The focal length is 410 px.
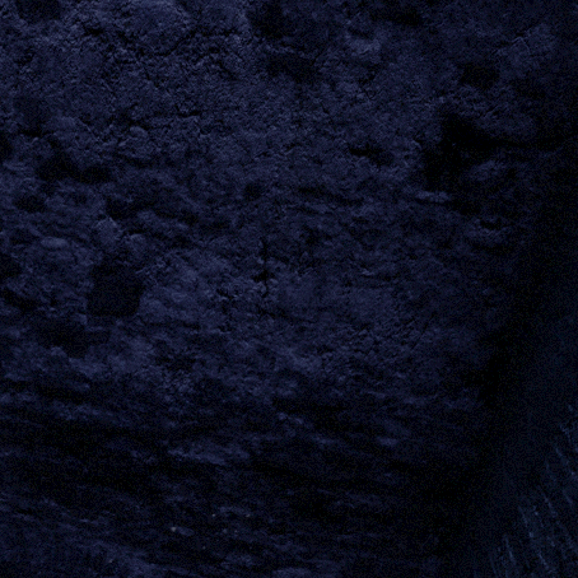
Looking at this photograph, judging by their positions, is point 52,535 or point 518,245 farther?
point 52,535

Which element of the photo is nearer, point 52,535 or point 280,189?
point 280,189

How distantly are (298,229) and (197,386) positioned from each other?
32.5 inches

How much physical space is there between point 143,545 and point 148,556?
73 millimetres

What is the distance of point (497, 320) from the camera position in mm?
1615

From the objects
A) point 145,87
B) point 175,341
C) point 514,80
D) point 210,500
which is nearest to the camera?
point 514,80

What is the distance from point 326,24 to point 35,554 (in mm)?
2780

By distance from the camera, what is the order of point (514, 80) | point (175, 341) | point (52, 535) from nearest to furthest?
point (514, 80)
point (175, 341)
point (52, 535)

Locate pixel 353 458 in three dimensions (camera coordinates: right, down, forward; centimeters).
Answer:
(30, 77, 186)

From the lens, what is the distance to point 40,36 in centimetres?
151

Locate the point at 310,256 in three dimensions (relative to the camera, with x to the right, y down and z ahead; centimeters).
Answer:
(9, -13, 162)

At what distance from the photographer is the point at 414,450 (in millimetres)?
1813

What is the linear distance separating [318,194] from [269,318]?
55cm

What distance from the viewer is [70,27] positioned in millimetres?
1488

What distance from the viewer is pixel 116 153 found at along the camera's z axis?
1.59 meters

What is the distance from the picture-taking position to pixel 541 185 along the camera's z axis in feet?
4.79

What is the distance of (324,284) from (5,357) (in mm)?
1440

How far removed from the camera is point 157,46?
1.47 m

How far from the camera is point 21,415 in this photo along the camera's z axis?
1.96 meters

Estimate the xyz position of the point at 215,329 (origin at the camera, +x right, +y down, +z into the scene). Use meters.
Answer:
(-0.30, 0.17, 1.75)

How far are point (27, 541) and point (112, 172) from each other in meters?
1.91

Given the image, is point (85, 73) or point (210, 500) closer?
point (85, 73)

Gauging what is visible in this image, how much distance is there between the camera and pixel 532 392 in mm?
1482
